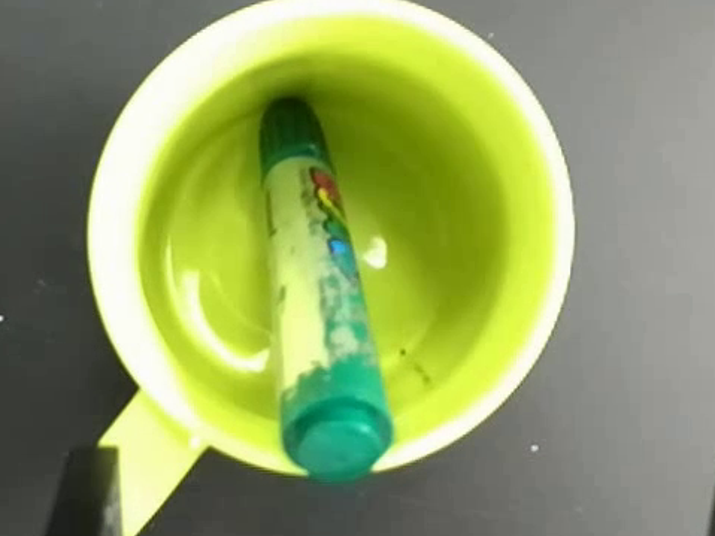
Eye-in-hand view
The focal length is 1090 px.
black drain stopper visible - No.
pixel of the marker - (318, 266)
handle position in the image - (157, 454)
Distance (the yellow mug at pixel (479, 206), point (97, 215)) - 82 mm.
